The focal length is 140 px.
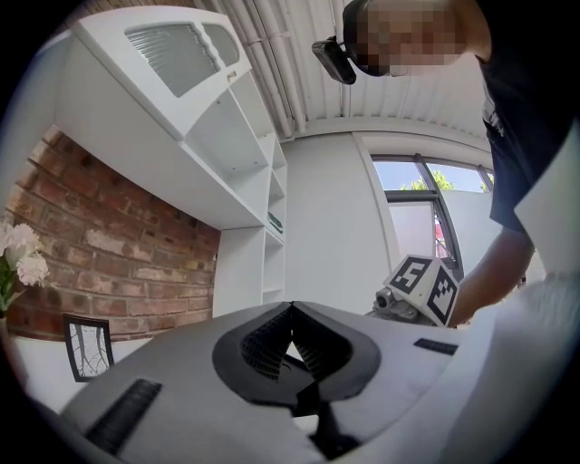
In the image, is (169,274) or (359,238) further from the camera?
(359,238)

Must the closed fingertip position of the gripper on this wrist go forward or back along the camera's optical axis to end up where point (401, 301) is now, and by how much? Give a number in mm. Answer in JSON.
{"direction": "forward", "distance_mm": 25}

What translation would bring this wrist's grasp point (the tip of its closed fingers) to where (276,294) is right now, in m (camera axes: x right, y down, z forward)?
(-0.091, 0.315, 0.638)

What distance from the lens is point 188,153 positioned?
0.211m

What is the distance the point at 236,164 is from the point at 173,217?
405 mm

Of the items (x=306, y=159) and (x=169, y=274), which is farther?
(x=306, y=159)

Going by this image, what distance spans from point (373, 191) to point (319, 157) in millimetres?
732

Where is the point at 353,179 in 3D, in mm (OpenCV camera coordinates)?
(630, -520, 1260)

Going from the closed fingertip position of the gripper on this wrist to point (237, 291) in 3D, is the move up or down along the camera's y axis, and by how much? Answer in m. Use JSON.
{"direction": "down", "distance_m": 0.186}

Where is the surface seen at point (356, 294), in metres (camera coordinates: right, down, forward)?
(0.493, 0.481, 0.922)

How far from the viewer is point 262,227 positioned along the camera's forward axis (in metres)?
0.568

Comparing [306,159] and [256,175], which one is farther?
[306,159]

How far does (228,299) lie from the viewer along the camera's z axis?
19.58 inches

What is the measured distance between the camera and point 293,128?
1.411m

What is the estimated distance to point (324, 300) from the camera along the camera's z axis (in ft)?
3.161

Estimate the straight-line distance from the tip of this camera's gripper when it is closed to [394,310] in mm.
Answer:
137

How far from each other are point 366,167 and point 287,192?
0.890 m

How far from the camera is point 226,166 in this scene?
0.652 metres

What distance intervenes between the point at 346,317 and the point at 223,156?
764 millimetres

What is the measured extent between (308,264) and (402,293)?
3.187 feet

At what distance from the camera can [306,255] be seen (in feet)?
3.651

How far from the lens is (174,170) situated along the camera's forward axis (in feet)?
0.806

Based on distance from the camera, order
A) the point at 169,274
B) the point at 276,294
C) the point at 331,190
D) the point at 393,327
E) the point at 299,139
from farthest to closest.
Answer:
the point at 299,139 → the point at 331,190 → the point at 276,294 → the point at 169,274 → the point at 393,327

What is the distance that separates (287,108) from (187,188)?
1813 mm

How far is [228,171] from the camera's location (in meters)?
0.685

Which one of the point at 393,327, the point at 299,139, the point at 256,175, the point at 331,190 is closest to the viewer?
the point at 393,327

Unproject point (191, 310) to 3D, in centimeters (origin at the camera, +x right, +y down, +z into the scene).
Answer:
(-43.8, 34.8, 47.4)
